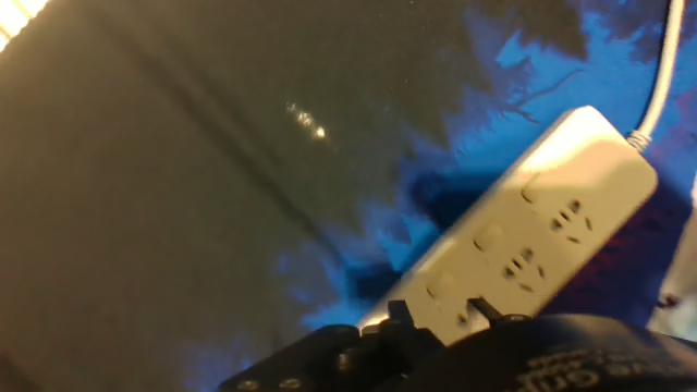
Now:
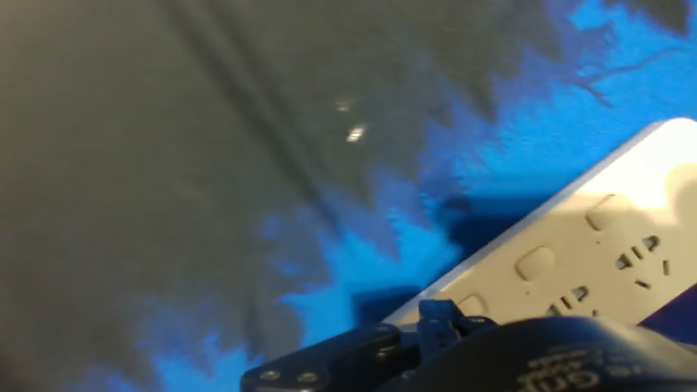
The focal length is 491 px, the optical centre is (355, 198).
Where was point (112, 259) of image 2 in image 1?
[152, 304]
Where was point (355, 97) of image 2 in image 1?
[334, 144]
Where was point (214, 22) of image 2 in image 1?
[209, 99]
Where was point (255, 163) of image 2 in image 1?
[260, 208]
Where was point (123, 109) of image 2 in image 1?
[144, 180]
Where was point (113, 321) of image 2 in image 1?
[161, 355]
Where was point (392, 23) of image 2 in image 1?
[355, 81]
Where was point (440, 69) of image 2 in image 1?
[399, 112]
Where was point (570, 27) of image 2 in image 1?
[496, 65]
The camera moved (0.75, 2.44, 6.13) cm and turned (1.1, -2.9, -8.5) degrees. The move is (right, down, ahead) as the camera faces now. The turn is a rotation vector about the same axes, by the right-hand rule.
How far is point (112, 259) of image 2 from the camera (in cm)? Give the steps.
Same point in image 1: (152, 304)
Lens distortion: small
Without the rotation = (152, 304) rotated by (-1.1, 2.9, 8.5) degrees = (166, 283)
Parallax in x = 166 - 112 = 54 px
Pixels from centre = 166 - 355 = -189 px
Depth = (focal length · move right - pixels from centre · move ahead) / parallax = (491 · 0.75 - (-189) · 6.13) / 54 = (368.25 - (-1158.57)) / 54 = 1526.82 / 54 = 28.3 cm
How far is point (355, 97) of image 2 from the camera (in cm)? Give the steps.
Same point in image 1: (334, 144)
Lens distortion: small
Without the rotation = (334, 144) rotated by (-1.1, 2.9, 8.5) degrees = (366, 153)
Parallax in y = 153 - 97 = 56 px
Pixels from centre = 153 - 198 = -45 px
Depth = (focal length · move down - pixels from centre · move ahead) / parallax = (491 · 2.44 - (-45) · 6.13) / 56 = (1198.04 - (-275.85)) / 56 = 1473.89 / 56 = 26.3 cm
